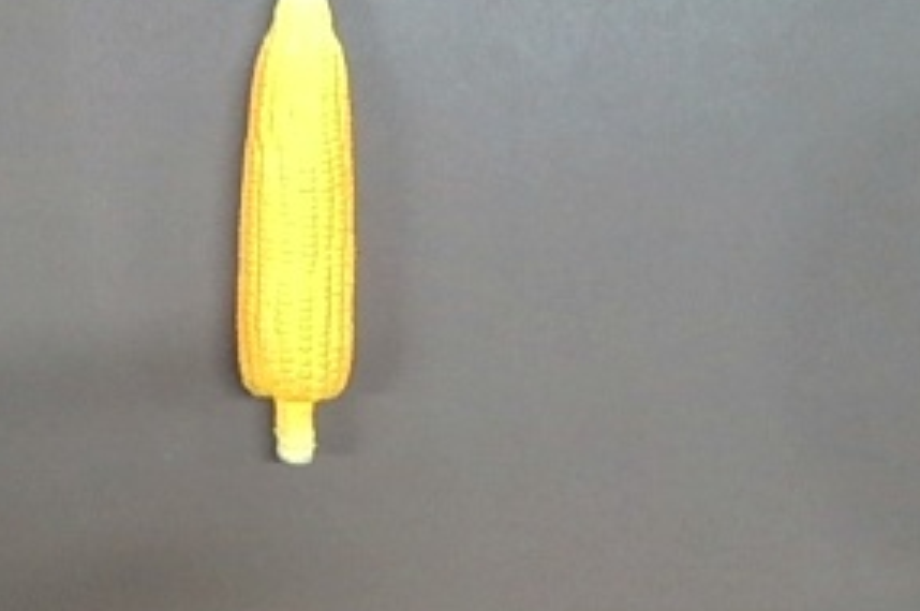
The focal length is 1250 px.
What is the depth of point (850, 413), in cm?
57.8
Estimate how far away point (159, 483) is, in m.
0.59
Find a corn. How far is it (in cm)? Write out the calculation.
Position in the image: (300, 127)
Edge pixels: (242, 213), (352, 213)
Span in the image = 352 - 242 = 110 px
Physical span ~ 4.6 cm
Depth = focal length * physical span / span in the image = 1250 * 4.6 / 110 = 52.3 cm
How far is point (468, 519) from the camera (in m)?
0.59
